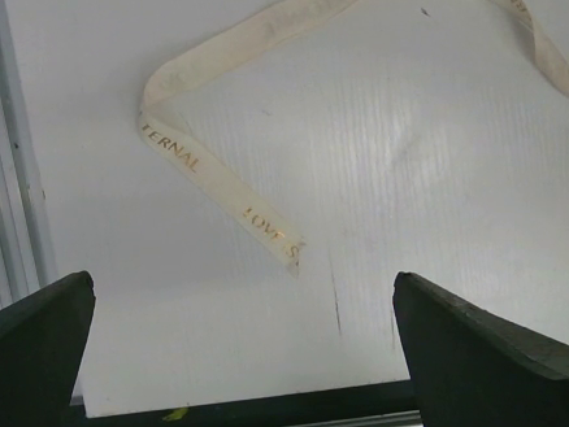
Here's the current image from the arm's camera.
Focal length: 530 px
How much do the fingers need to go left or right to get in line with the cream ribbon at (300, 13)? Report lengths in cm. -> Should be 3.3cm to the right.
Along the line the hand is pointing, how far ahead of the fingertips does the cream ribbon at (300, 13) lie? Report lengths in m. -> 0.261m or so.
